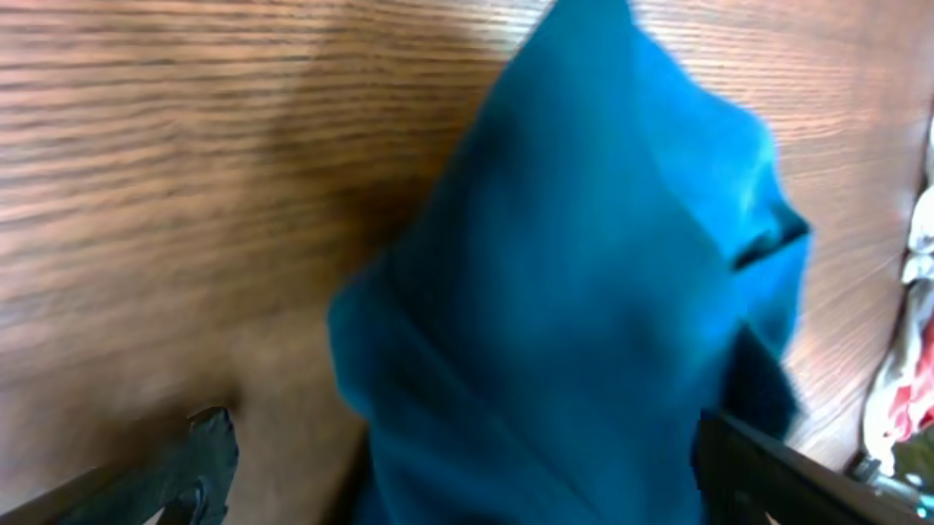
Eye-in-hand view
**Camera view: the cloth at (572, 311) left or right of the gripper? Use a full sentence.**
The lateral correction needed for the cloth at (572, 311) is to the right.

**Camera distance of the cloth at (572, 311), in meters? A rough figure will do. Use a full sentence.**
Relative to the camera, the cloth at (572, 311) sits at a depth of 0.11 m.

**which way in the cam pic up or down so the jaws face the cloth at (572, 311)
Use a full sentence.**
For the fingers to point right at the cloth at (572, 311), the wrist-cam view says move up.

